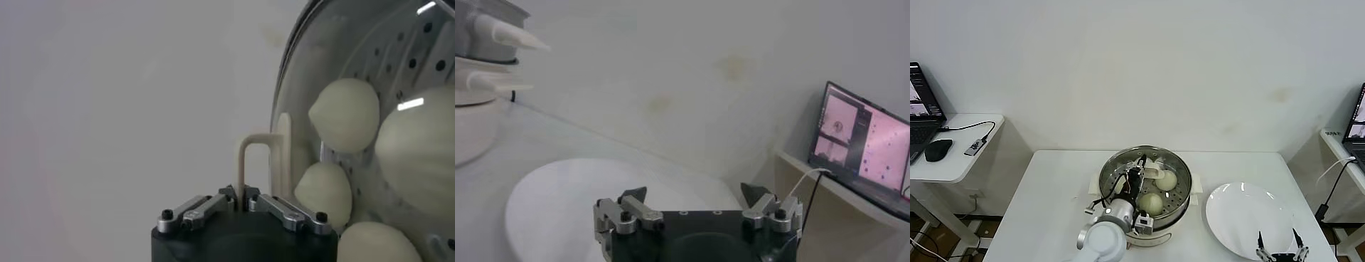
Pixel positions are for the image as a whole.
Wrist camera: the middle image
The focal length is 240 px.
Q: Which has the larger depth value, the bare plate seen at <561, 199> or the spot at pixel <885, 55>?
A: The spot at pixel <885, 55>.
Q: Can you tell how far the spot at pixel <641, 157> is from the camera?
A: 642 millimeters.
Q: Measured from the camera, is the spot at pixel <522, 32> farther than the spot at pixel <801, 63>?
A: No.
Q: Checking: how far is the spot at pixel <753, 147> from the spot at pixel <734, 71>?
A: 243 millimeters.
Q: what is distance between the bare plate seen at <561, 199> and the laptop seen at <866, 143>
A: 844 millimeters.
